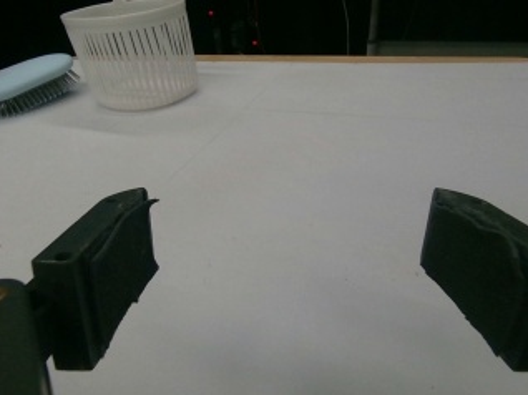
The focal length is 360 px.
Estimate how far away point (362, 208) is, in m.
0.218
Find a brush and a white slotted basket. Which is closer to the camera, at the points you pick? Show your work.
Brush: pixel (30, 83), depth ≈ 41.1 cm
White slotted basket: pixel (128, 35), depth ≈ 33.2 cm
Depths: 33.2 < 41.1
Closer to the camera: white slotted basket
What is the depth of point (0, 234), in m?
0.235
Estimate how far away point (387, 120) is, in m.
0.304
